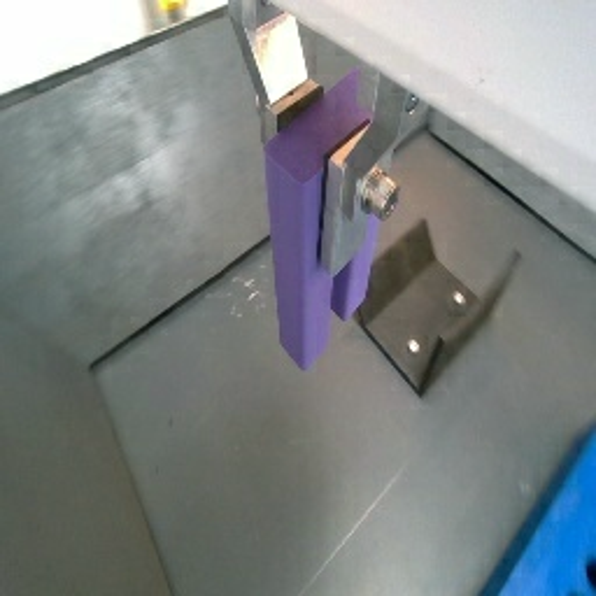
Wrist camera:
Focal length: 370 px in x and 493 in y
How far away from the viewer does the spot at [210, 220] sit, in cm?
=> 42.0cm
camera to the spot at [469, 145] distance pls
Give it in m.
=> 0.524m
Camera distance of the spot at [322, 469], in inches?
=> 12.8in
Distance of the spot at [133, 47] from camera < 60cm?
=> yes
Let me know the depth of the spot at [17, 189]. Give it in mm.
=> 343mm
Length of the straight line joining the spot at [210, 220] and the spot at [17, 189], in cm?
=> 18.5cm
